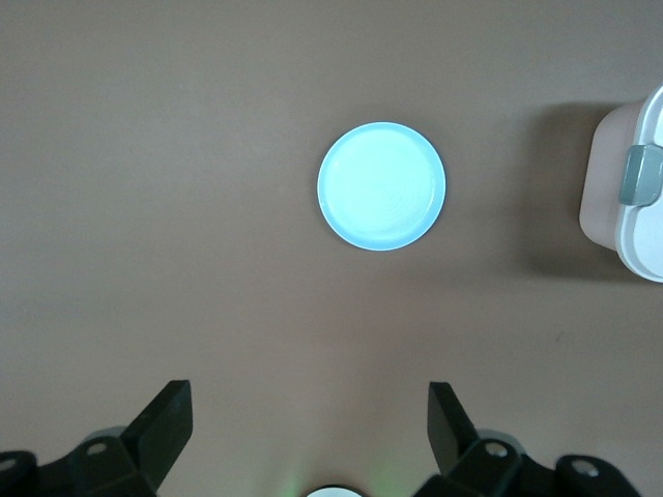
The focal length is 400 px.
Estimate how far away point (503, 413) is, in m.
0.670
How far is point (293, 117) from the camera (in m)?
0.587
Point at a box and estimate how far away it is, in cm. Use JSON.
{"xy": [632, 196], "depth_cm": 44.0}
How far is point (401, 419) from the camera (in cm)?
68.1
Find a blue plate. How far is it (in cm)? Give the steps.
Position in the image: (381, 185)
Opposite edges: (381, 122), (381, 250)
Size in pixels = 250 - 122 = 128 px
Actual size ≈ 18.5 cm
Distance from the camera = focal length * actual size / size in pixels = 400 * 18.5 / 128 = 57.8 cm
